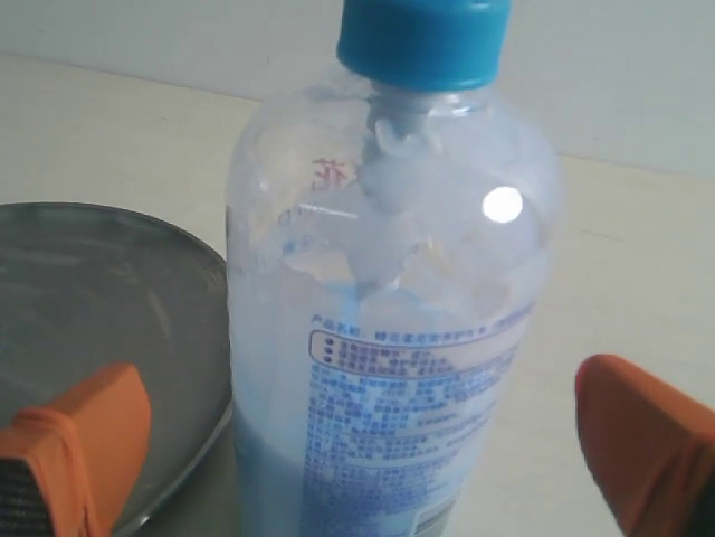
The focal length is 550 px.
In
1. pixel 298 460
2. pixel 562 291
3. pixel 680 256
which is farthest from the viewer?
pixel 680 256

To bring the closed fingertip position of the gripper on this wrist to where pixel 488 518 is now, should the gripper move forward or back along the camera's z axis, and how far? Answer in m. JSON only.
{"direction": "forward", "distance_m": 0.121}

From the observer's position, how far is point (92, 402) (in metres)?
0.097

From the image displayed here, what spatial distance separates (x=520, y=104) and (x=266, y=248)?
17.79 inches

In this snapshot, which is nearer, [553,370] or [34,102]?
[553,370]

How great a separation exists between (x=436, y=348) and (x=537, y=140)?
0.447 m

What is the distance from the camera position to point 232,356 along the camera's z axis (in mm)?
164

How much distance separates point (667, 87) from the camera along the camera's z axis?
0.488m

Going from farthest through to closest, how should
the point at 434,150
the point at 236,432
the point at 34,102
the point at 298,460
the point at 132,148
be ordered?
the point at 34,102 → the point at 132,148 → the point at 236,432 → the point at 298,460 → the point at 434,150

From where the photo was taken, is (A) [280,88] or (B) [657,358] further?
(A) [280,88]

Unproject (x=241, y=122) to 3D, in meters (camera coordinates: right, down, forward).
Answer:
(-0.108, -0.116, 0.522)

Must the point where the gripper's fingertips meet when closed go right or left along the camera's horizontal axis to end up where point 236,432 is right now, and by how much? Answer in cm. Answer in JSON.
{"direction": "left", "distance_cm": 4.2}

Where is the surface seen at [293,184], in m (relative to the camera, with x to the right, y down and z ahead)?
(-0.014, -0.014, 0.124)

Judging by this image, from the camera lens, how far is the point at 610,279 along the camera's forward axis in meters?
0.390

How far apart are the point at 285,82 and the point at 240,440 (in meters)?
0.433

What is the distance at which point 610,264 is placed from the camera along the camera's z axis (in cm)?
40.4

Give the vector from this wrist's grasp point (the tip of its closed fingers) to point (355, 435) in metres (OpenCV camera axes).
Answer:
(-0.002, 0.014, 0.018)

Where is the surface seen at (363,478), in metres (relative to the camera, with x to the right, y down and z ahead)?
(0.002, 0.062, 0.148)

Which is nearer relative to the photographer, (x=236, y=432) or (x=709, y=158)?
(x=236, y=432)

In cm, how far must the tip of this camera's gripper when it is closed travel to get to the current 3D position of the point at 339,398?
1.3

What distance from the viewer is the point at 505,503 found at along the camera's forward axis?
0.812ft

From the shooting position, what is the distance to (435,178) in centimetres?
11.4

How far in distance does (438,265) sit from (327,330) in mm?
28

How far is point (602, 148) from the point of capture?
0.531 metres

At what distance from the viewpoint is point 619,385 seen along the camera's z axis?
0.102 m

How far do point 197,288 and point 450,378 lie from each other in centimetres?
23.2

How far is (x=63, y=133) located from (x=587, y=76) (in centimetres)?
45.6
